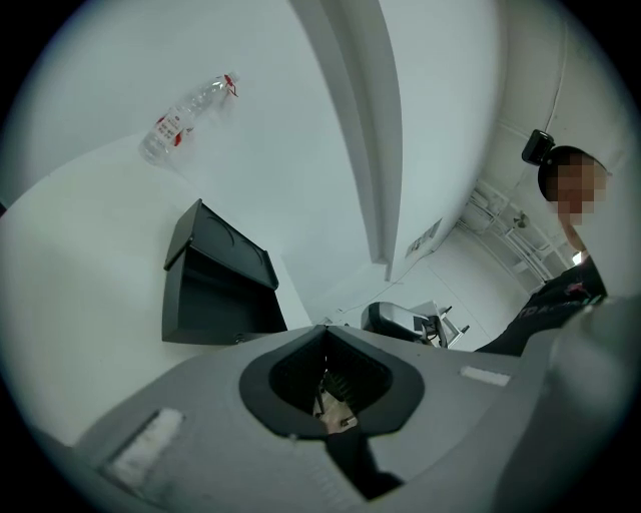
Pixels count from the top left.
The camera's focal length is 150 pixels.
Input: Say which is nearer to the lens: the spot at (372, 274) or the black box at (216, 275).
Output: black box at (216, 275)
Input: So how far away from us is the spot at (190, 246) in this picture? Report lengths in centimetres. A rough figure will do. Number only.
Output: 18
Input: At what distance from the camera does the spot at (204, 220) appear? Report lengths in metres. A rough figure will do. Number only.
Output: 0.25
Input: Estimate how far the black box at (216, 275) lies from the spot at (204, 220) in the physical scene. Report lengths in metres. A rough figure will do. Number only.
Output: 0.11
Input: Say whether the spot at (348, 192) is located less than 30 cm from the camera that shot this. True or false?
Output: False
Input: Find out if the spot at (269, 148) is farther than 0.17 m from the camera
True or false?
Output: True
